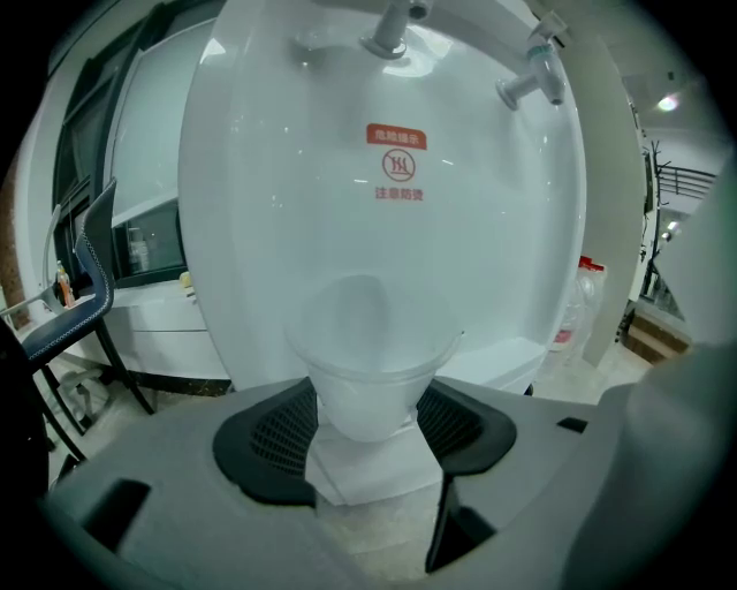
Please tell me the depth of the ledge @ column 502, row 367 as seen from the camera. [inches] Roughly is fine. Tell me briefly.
The camera is separated from the ledge @ column 502, row 367 by 5in.
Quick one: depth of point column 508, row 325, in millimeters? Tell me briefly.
The camera is separated from point column 508, row 325 by 147mm.
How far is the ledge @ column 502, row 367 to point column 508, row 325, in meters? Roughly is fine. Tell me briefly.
Going straight from the ledge @ column 502, row 367 to point column 508, row 325 covers 0.04m.
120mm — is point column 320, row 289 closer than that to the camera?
yes
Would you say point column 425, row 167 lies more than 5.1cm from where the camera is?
yes
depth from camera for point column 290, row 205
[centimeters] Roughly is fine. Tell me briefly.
Point column 290, row 205 appears at a camera distance of 8cm.
